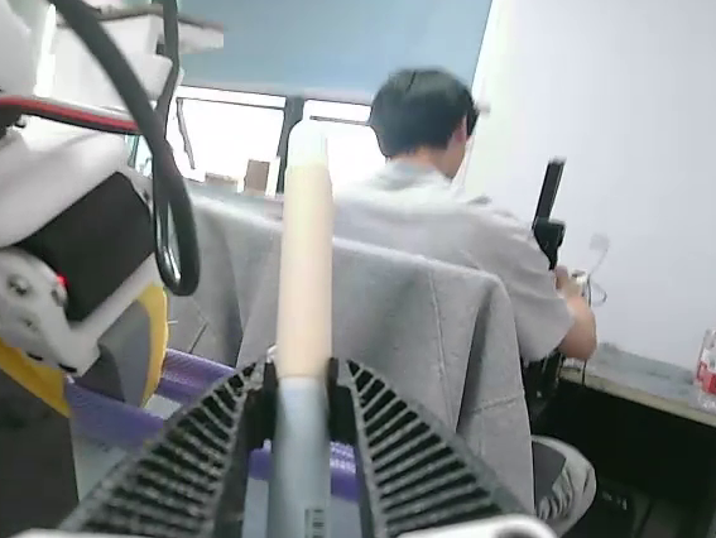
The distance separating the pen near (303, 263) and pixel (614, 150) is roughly 1769 millimetres.
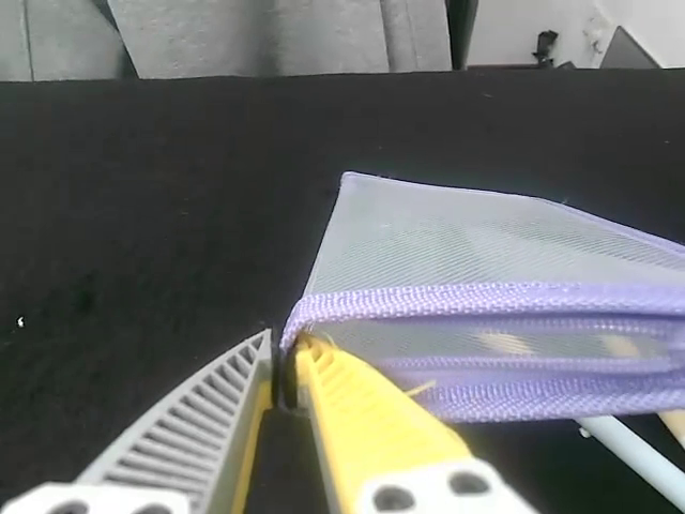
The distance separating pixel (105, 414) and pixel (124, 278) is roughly 97 millimetres.
